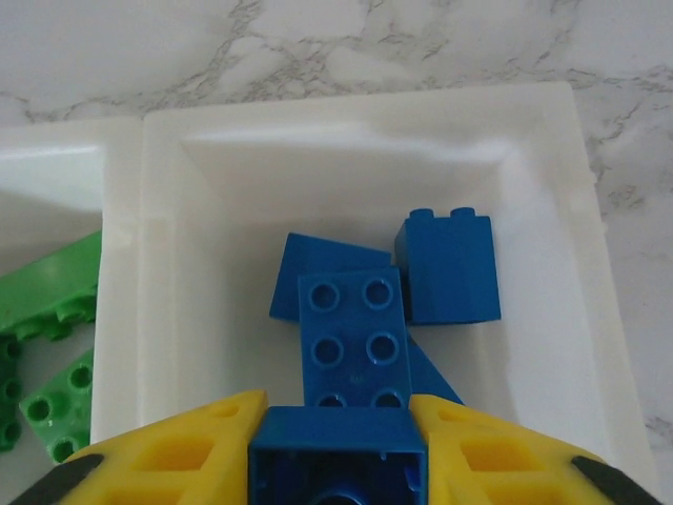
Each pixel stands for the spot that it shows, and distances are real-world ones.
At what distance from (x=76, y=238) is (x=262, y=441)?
15.7 cm

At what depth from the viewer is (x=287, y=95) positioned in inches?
8.01

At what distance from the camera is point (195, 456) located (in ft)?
0.233

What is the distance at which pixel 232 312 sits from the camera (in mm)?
174

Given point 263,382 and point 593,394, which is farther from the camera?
point 263,382

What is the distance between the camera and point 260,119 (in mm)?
113

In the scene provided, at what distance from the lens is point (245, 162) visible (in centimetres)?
12.3

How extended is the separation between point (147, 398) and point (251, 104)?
8.0 cm

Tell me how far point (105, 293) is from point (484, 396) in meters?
0.144

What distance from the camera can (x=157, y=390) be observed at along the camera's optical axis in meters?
0.098

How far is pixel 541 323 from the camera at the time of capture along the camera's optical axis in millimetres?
125

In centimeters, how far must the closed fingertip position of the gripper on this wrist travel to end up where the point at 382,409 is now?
1.3

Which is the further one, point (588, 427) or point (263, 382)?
point (263, 382)

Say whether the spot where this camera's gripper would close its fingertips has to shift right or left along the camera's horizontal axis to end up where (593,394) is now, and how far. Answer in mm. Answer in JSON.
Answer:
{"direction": "right", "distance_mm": 63}

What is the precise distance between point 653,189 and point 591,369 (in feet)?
0.442

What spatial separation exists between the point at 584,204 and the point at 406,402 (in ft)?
0.235

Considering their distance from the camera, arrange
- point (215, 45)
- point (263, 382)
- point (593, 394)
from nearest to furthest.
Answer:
point (593, 394), point (263, 382), point (215, 45)

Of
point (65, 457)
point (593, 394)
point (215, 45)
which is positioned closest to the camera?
point (593, 394)

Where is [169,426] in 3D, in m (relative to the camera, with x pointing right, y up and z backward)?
(-0.030, -0.030, -0.073)

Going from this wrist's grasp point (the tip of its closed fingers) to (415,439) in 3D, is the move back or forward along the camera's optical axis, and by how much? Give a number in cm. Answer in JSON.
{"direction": "back", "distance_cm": 1.9}

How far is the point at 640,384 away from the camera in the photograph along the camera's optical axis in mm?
172

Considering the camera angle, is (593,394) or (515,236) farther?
(515,236)

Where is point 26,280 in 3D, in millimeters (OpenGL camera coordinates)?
(-114, -9, -151)

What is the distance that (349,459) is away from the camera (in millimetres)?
73

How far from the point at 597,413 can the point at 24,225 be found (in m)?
0.206

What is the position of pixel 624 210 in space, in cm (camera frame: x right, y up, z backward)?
(13.2, 2.1, -18.8)

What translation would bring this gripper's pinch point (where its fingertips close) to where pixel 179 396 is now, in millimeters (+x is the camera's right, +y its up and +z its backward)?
(-39, 2, -8)
